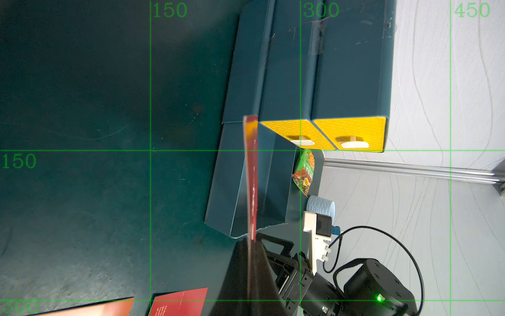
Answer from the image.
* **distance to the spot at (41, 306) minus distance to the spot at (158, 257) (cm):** -7.6
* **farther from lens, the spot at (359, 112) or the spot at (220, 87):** spot at (220, 87)
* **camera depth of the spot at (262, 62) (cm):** 26.0
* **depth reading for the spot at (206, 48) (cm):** 25.7
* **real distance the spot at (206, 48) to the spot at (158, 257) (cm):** 27.2
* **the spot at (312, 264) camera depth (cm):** 27.8
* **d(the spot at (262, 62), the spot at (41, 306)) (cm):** 33.1
